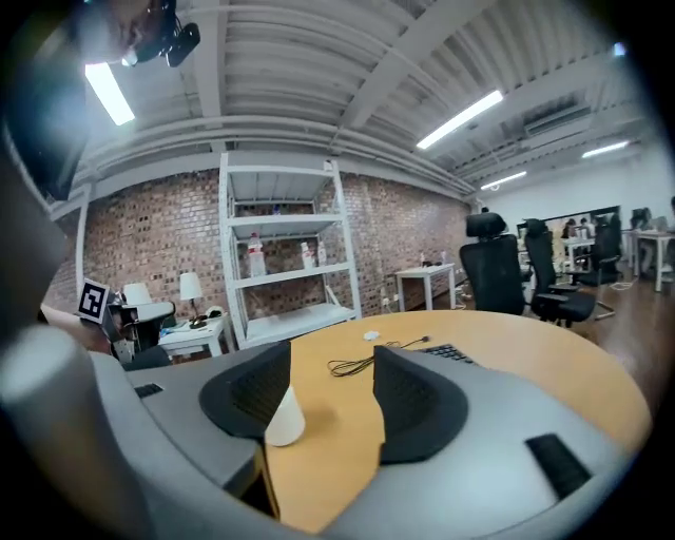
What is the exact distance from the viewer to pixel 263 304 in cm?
154.3

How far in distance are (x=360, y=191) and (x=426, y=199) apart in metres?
1.630

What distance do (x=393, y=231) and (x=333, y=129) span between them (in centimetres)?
160.8

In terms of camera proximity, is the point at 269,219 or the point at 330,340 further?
the point at 269,219

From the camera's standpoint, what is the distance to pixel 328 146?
161.7 cm

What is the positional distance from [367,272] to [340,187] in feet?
3.840

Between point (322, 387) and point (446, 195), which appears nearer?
point (322, 387)

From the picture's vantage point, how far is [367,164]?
219.9 cm

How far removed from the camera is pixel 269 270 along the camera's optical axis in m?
1.585

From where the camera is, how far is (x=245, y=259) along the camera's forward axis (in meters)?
1.471

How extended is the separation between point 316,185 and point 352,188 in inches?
32.77

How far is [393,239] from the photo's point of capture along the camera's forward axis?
2344 millimetres

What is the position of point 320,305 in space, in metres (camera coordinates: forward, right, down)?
(1.727, -0.207, 0.398)

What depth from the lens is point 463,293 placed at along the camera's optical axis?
2582 mm

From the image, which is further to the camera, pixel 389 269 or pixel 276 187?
pixel 389 269

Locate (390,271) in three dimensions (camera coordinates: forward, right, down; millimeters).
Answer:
(2286, 763, 35)

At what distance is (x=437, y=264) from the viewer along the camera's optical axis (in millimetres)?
2245

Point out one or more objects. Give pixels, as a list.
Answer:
- cup (283, 417)
